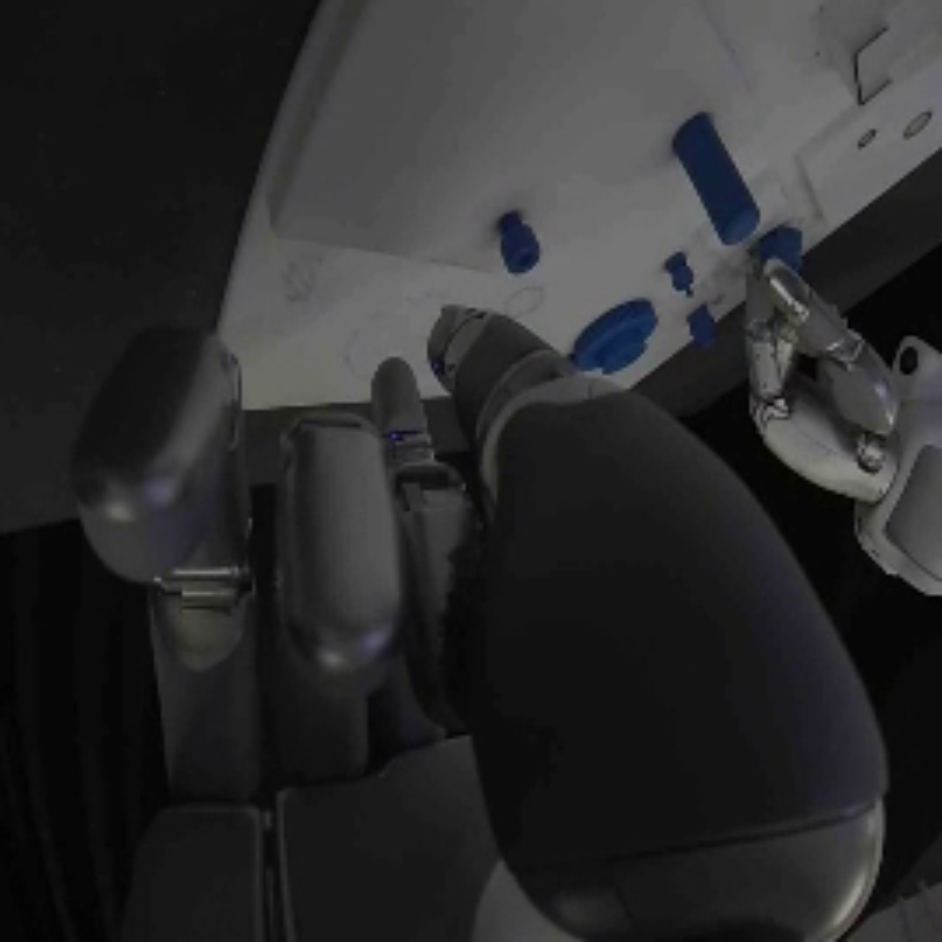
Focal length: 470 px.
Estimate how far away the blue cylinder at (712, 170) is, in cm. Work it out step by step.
Real span: about 4.0 cm
Endpoints: (688, 124), (746, 236)
Span in pixels = sqrt((746 - 688)^2 + (236 - 124)^2) = 126 px
Depth = focal length * real span / span in pixels = 470 * 4.0 / 126 = 14.9 cm
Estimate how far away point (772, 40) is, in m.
0.144
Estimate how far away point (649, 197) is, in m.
0.184
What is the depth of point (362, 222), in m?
0.137
